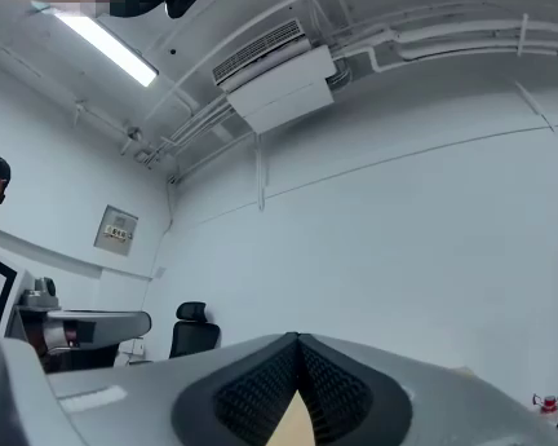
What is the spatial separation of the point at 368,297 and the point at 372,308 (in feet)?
0.20

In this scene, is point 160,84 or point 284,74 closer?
point 284,74

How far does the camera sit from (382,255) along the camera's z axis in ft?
3.31

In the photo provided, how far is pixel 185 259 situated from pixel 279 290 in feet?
4.32

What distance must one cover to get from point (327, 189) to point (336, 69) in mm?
960

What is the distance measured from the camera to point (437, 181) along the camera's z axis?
38.22 inches

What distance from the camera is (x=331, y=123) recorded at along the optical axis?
5.443 feet

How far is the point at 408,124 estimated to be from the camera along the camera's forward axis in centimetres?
121.8

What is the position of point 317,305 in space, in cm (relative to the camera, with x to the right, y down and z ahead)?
(22.8, 50.7, 111.3)

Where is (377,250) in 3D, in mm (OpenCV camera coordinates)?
(574, 153, 1039)

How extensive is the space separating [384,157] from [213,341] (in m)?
1.92

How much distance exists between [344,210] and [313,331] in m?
0.81

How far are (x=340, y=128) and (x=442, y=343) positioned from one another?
1.71m

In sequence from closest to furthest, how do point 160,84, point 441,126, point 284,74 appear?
1. point 441,126
2. point 284,74
3. point 160,84

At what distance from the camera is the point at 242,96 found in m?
1.52

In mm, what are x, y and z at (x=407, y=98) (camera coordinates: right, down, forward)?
(1048, -1079, 1307)

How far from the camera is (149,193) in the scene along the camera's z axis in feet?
8.11

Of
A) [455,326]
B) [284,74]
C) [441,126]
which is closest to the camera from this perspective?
[455,326]

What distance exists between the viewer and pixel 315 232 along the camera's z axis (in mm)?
1315

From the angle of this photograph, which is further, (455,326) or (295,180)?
(295,180)

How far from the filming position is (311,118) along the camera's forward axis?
1.83 metres

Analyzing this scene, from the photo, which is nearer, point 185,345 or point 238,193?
point 185,345

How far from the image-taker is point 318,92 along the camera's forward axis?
57.06 inches
